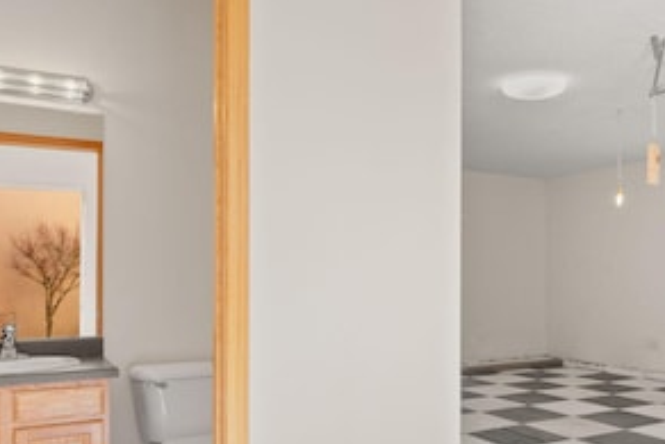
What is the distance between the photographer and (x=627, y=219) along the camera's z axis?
6.85m

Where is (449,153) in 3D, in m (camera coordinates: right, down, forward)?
(0.38, -0.21, 1.98)

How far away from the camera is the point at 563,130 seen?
5613mm

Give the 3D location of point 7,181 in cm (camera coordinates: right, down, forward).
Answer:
(-144, -17, 323)

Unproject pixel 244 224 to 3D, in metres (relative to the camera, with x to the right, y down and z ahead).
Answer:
(-0.21, 0.01, 1.70)

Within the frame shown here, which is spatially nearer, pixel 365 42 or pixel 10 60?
pixel 365 42

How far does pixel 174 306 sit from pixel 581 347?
572cm

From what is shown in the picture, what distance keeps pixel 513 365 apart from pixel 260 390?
6.39 m

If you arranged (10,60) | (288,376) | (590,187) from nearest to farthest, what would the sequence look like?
(288,376), (10,60), (590,187)

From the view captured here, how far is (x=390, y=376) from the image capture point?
184 centimetres

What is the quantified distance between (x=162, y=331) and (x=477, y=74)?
258cm

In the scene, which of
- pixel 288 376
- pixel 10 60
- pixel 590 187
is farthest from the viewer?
pixel 590 187

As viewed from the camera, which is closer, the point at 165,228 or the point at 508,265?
the point at 165,228

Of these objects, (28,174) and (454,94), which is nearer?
(454,94)

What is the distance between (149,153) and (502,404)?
3740 mm

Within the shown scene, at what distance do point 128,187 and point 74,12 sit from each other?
83 cm

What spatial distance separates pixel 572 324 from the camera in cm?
752

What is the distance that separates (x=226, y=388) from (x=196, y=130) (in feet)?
6.47

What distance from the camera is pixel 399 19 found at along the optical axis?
1942mm

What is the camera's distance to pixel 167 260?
10.9ft

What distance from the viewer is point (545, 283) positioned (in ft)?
26.1

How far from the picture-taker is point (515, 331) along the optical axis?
7674 millimetres

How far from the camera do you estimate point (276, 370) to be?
1.71 meters
